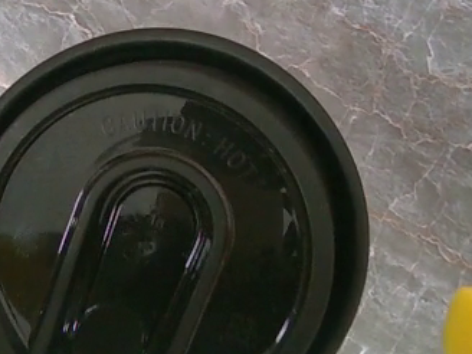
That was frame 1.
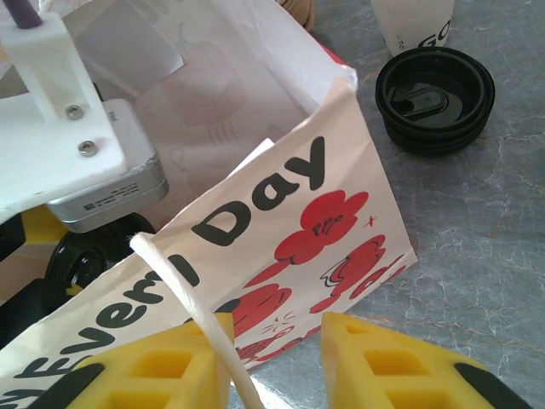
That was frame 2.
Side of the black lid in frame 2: right.
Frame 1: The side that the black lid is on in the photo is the left.
